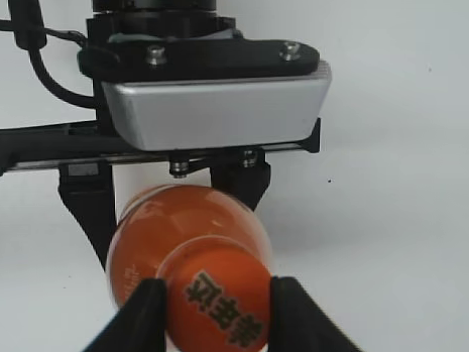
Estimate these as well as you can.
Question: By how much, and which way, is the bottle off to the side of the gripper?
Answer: left by 8 mm

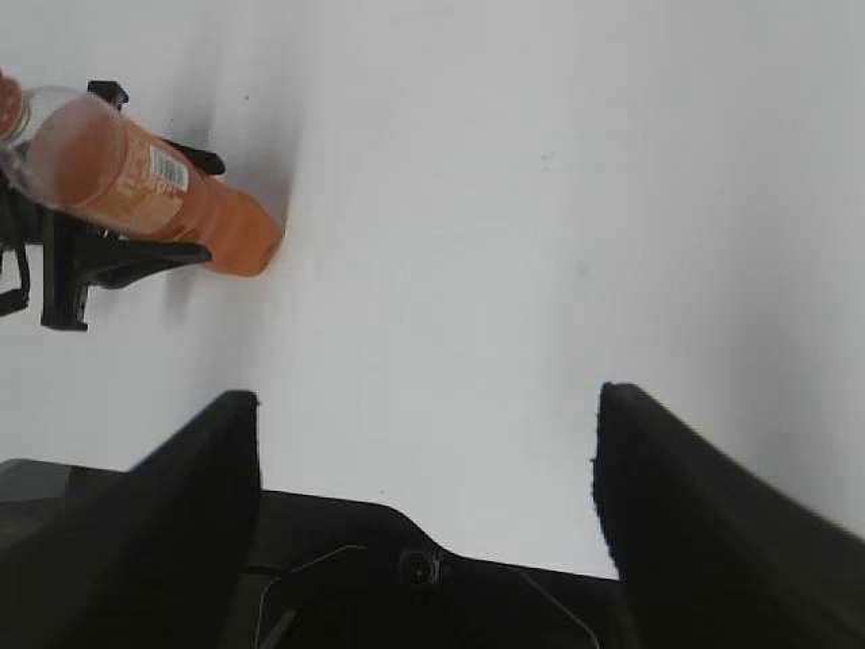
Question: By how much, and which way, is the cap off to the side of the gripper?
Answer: left by 181 mm

